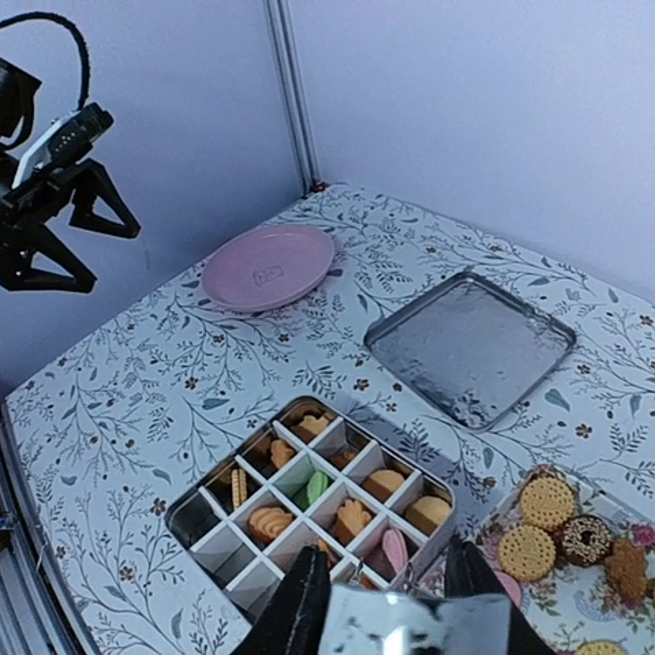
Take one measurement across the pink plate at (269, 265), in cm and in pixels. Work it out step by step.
Physical size ≈ 19.5 cm
Edges: (206, 292), (331, 242)
Apparent size = √((331 - 206)² + (292 - 242)²) = 135 px
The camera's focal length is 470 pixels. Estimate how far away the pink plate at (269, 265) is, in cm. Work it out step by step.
Distance = focal length · physical size / apparent size = 470 · 19.5 / 135 = 67.9 cm
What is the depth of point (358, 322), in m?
0.56
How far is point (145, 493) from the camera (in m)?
0.41
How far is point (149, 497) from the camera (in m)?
0.41
